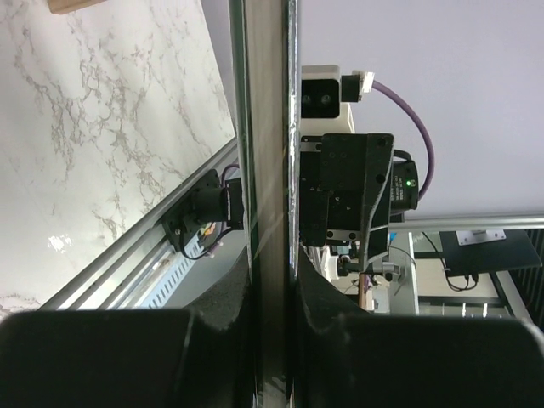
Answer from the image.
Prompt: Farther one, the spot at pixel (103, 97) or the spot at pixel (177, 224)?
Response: The farther one is the spot at pixel (177, 224).

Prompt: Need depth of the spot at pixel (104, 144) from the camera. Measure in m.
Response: 0.428 m, roughly.

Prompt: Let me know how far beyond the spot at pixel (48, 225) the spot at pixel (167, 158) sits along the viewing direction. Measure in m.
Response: About 0.199 m further away.

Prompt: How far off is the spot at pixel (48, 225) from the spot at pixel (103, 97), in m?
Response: About 0.182 m apart.

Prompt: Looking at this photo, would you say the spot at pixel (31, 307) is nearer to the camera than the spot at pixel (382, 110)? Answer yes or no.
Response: Yes

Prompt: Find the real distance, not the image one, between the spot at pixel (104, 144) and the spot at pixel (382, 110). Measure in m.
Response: I'd say 0.578 m.

